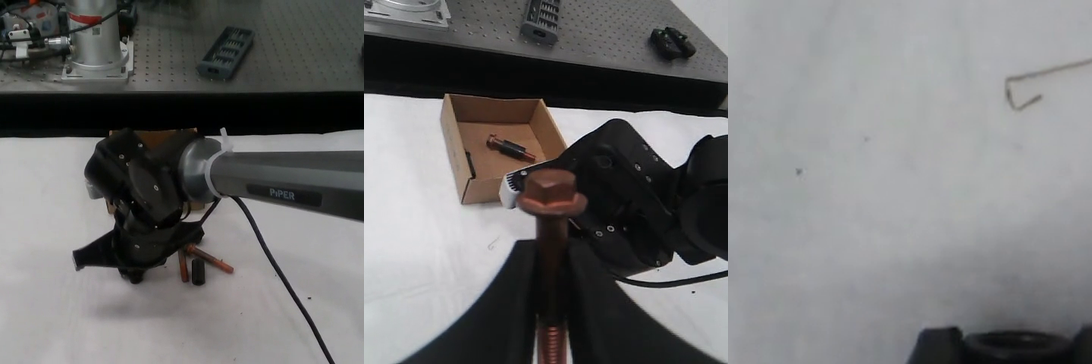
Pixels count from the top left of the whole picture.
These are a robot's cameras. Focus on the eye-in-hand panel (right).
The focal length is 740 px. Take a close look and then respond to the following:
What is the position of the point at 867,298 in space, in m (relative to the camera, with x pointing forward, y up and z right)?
(0.129, -0.020, -0.007)

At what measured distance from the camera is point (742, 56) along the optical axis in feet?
0.439

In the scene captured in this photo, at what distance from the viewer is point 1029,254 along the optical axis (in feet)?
0.402

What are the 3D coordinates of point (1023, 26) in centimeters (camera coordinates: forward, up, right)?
(12.3, 2.6, 1.9)

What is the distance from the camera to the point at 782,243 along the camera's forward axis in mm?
132

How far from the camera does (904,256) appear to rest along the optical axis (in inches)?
5.02

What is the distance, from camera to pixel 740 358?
0.134 m

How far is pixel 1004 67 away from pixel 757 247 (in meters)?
0.053

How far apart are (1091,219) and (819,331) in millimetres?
51

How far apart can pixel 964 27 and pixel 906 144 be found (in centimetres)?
2.2

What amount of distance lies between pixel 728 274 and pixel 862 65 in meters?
0.043

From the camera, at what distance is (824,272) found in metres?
0.131

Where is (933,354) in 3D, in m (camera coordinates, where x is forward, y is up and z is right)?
(0.106, -0.025, 0.003)

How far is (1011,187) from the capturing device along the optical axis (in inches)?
4.86

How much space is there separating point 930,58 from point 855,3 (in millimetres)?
16

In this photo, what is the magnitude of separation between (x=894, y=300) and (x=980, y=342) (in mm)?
21

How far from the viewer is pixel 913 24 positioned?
0.127 m

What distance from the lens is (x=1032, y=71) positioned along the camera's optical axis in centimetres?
12.2
